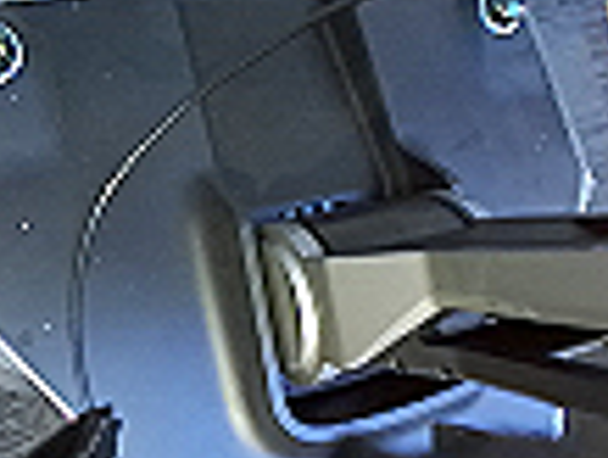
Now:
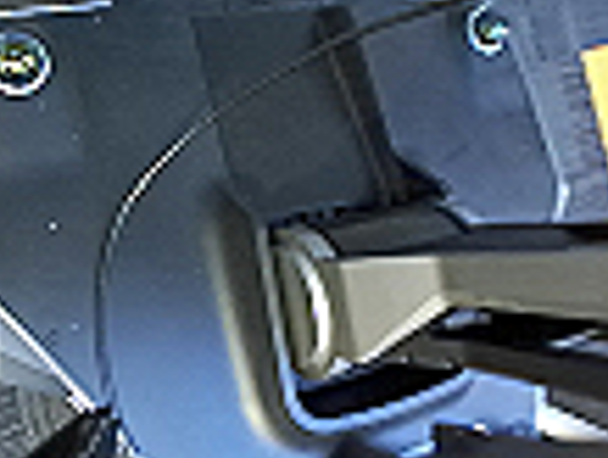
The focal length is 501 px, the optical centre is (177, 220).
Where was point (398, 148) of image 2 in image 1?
[402, 136]
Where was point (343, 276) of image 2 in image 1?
[328, 276]
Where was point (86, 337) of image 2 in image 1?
[60, 340]
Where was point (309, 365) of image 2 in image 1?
[298, 370]
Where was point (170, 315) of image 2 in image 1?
[150, 316]
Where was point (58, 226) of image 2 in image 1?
[30, 225]
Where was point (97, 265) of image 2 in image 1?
[73, 265]
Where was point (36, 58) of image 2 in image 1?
[8, 47]
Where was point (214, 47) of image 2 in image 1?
[204, 33]
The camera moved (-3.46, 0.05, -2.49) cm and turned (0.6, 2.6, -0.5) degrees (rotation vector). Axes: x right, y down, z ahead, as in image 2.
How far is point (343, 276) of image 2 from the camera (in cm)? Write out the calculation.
Match in image 1: (328, 276)
Lens distortion: small
Without the rotation = (328, 276) rotated by (-0.6, -2.6, 0.5) degrees = (303, 282)
Shift in x = 303 - 343 = -40 px
Pixels from centre = 303 - 177 = 126 px
Depth = (focal length · move right - pixels from centre · move ahead) / shift = (501 · (-3.46) - 126 · (-2.49)) / (-40) = (-1733.46 - (-313.74)) / (-40) = -1419.72 / (-40) = 35.5 cm
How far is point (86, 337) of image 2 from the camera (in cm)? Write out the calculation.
Match in image 1: (60, 340)
Lens distortion: small
Without the rotation = (60, 340) rotated by (-0.6, -2.6, 0.5) degrees = (34, 346)
Shift in x = 34 - 86 = -52 px
Pixels from centre = 34 - 177 = -143 px
Depth = (focal length · move right - pixels from centre · move ahead) / shift = (501 · (-3.46) - (-143) · (-2.49)) / (-52) = (-1733.46 - 356.07) / (-52) = -2089.53 / (-52) = 40.2 cm
